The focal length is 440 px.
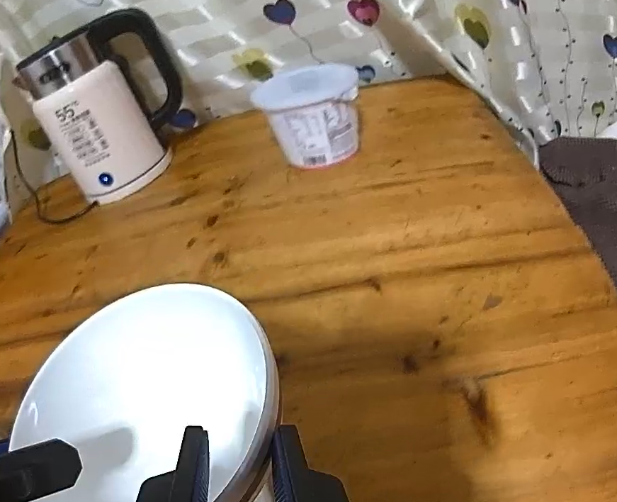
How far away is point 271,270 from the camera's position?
0.373 m

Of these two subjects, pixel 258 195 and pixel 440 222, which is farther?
pixel 258 195

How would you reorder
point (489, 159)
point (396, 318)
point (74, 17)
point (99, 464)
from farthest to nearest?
point (74, 17) → point (489, 159) → point (396, 318) → point (99, 464)

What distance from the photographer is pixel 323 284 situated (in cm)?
34.5

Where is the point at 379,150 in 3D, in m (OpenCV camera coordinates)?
(0.082, -0.114, 0.483)

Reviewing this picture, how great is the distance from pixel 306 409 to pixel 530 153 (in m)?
0.590

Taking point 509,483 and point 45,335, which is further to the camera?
point 45,335

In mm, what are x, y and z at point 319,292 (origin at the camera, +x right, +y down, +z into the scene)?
(8, 32, 340)

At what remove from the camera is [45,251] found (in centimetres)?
51.8

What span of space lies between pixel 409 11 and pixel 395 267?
37.4cm

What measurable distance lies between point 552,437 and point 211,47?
63.8 cm

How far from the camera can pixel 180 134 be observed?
67.8 cm

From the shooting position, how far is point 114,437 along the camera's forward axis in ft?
0.515

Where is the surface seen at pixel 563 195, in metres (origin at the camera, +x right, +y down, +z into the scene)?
(0.425, -0.108, 0.633)

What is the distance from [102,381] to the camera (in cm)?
16.5

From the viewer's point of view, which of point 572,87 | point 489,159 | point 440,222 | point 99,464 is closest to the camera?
point 99,464

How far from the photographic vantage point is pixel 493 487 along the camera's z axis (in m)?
0.199

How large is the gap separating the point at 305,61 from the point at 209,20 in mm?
163

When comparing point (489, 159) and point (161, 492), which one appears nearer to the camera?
point (161, 492)

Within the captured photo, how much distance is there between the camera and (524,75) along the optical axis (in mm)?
606

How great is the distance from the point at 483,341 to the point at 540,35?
0.634m

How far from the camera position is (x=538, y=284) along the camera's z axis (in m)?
0.295

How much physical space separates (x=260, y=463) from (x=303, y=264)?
0.851 ft
